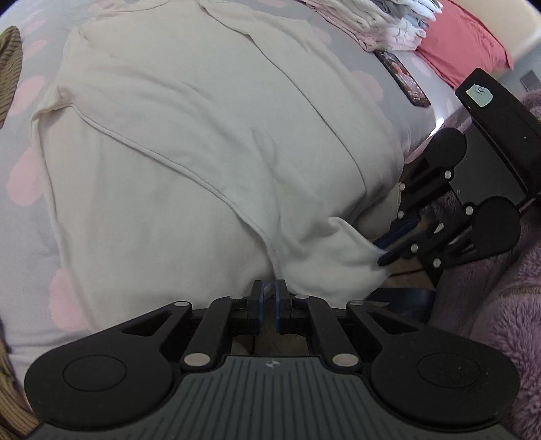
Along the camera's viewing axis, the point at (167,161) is 21.7 cm out.
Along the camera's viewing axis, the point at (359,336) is 7.9 cm out.
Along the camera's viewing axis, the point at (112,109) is 21.4 cm out.
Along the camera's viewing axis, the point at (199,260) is 20.3 cm out.
